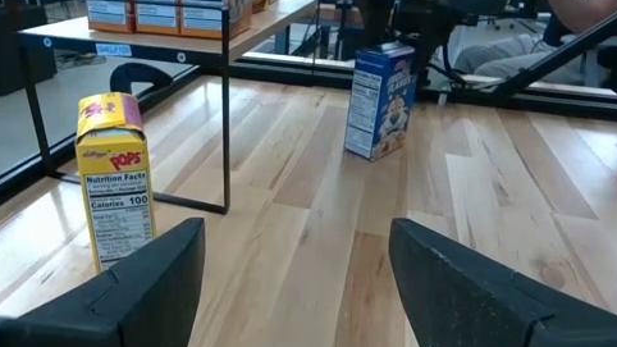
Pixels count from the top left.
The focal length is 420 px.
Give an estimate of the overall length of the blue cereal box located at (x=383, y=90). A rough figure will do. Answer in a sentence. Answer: At full length, the blue cereal box located at (x=383, y=90) measures close to 13 centimetres.
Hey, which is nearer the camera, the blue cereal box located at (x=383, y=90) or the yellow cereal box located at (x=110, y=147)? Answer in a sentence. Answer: Of the blue cereal box located at (x=383, y=90) and the yellow cereal box located at (x=110, y=147), nearest the camera position is the yellow cereal box.
